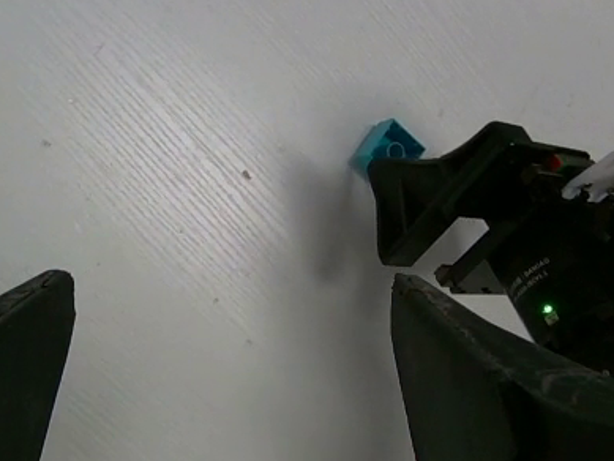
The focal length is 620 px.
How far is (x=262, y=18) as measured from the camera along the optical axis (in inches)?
15.39

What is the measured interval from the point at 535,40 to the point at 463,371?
44.1 centimetres

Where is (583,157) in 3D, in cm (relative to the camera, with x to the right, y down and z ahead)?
(13.2, -3.6, 30.9)

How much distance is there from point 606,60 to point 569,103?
0.180 feet

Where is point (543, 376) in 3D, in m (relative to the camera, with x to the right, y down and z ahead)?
(0.032, 0.020, 0.088)

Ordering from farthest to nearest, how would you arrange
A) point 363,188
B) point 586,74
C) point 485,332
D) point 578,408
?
1. point 586,74
2. point 363,188
3. point 485,332
4. point 578,408

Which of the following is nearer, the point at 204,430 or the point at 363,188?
the point at 204,430

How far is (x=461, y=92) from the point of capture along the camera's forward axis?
453 millimetres

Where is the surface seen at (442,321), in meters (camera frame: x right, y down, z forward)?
(0.024, 0.016, 0.113)

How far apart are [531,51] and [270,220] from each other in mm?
247

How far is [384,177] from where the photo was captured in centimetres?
37.4

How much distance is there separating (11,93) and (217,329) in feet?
0.595

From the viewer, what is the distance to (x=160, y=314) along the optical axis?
36.4 cm

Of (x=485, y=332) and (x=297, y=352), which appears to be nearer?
(x=485, y=332)

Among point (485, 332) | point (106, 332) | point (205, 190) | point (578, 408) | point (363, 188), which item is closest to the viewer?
point (578, 408)

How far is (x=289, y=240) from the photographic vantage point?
0.398 metres

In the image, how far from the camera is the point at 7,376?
107 millimetres

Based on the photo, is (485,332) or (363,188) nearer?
(485,332)

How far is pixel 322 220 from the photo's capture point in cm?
40.8

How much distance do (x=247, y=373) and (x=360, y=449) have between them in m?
0.098

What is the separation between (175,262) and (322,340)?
0.361ft

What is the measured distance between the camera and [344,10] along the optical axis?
1.363ft

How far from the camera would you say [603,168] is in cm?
29.1
